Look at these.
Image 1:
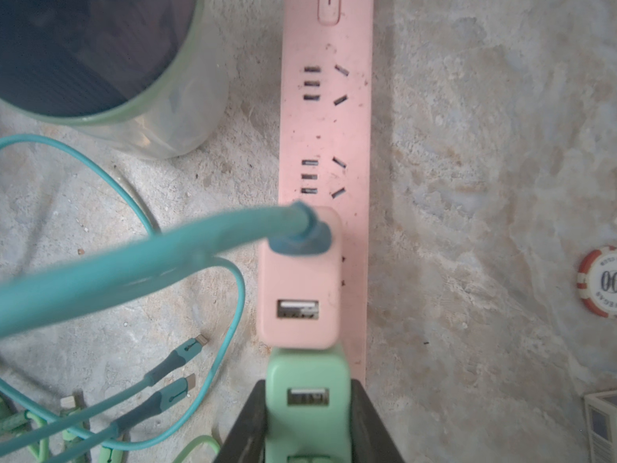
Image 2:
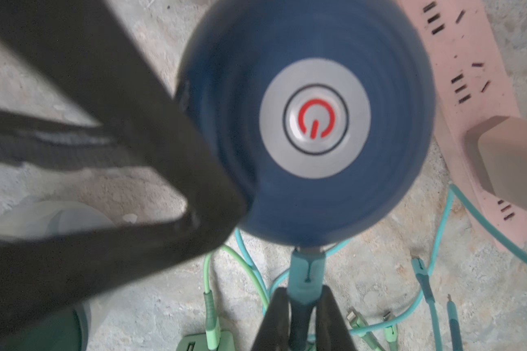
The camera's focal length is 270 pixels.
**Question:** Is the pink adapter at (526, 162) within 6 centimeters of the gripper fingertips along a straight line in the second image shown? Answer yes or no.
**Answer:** No

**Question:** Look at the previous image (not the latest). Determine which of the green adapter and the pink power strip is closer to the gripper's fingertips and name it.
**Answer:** The green adapter

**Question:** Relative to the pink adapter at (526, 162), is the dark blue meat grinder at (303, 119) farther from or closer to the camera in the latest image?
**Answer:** Closer

